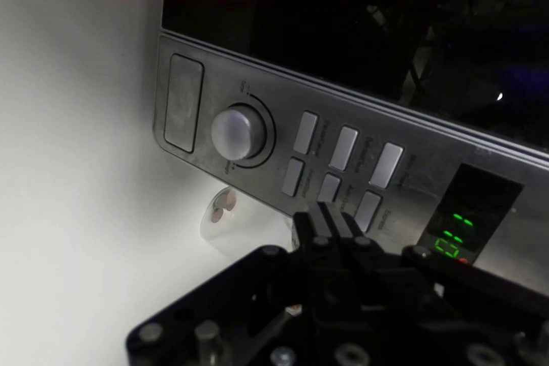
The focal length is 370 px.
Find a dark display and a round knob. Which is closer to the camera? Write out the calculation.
Dark display: at (474, 206), depth ≈ 15.2 cm
Round knob: at (237, 125), depth ≈ 19.3 cm
Comparison: 15.2 < 19.3
Answer: dark display
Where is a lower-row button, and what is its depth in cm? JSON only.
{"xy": [370, 201], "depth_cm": 17.5}
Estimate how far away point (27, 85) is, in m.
0.181
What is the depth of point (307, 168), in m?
0.189
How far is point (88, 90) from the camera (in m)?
0.211
